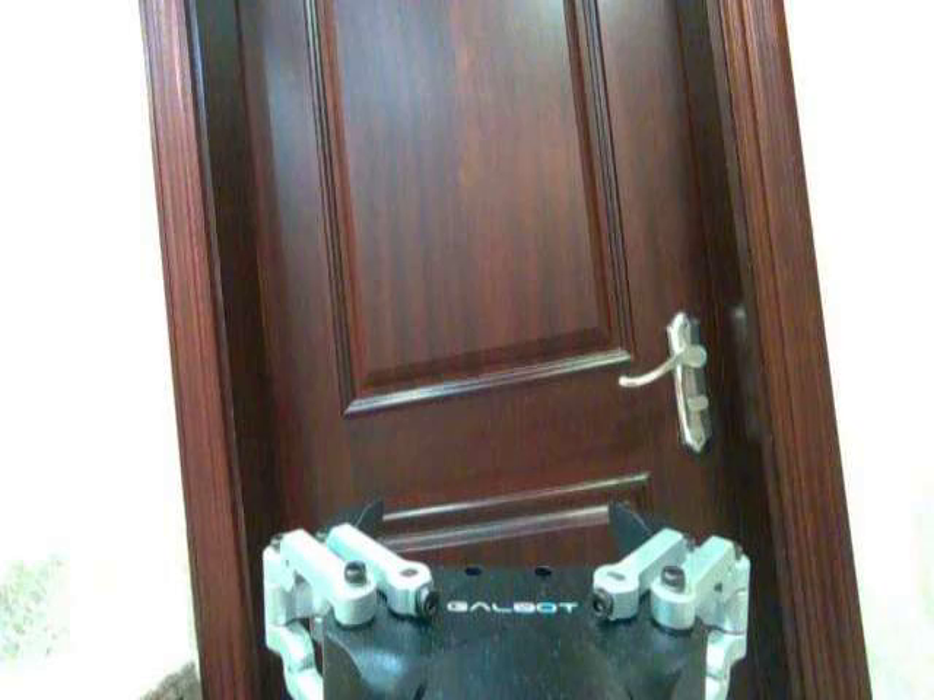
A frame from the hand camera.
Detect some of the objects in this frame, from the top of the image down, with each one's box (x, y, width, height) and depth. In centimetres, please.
brown wooden door: [244, 0, 487, 563], 72.9 cm
silver door handle: [619, 312, 93, 142], 64.7 cm

